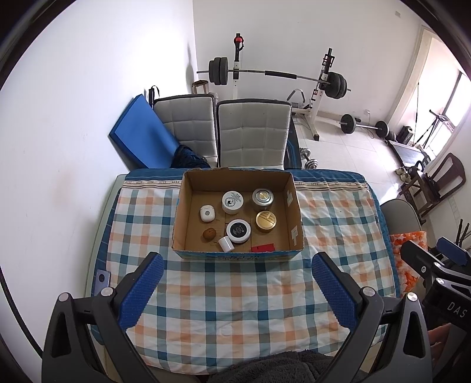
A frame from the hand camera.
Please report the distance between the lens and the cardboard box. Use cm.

61.1 cm

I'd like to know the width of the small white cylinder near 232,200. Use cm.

6.6 cm

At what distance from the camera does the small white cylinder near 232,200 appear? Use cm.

56.9 cm

